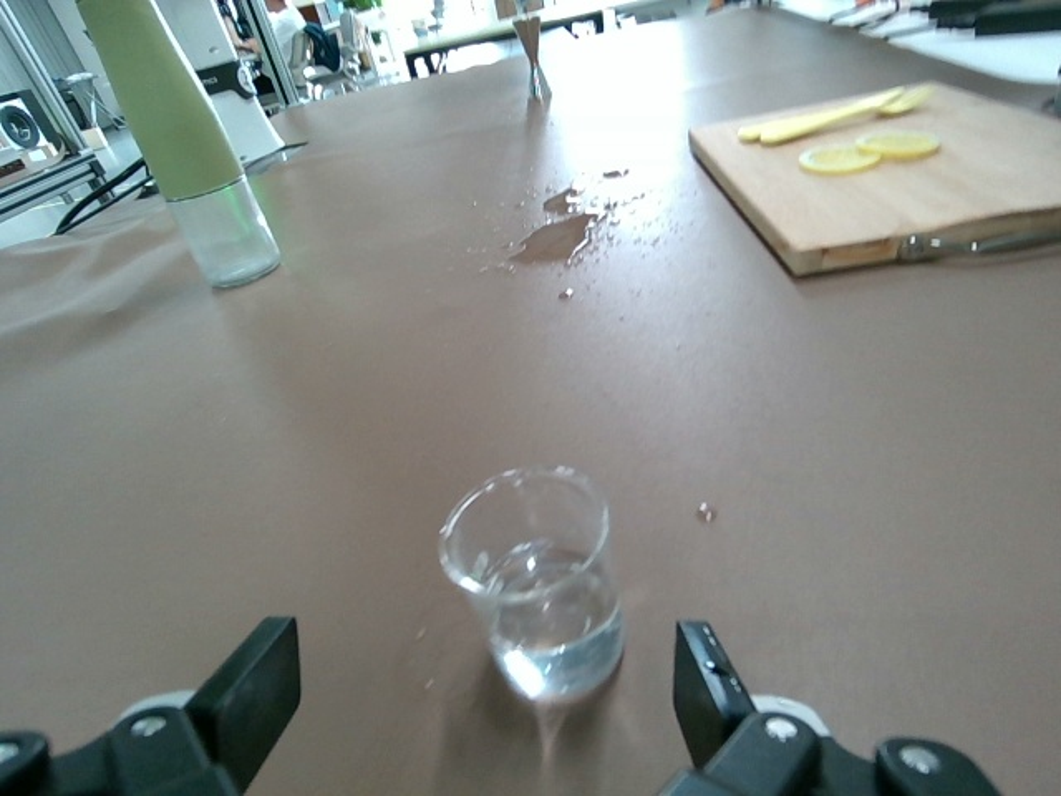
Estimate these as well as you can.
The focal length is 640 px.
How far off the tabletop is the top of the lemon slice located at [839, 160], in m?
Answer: 0.022 m.
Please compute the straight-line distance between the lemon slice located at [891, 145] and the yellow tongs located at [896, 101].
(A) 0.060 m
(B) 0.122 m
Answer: B
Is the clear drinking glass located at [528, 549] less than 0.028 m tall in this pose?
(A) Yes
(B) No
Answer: B
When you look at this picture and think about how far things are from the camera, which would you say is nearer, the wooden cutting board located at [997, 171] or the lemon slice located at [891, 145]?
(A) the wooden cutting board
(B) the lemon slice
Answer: A
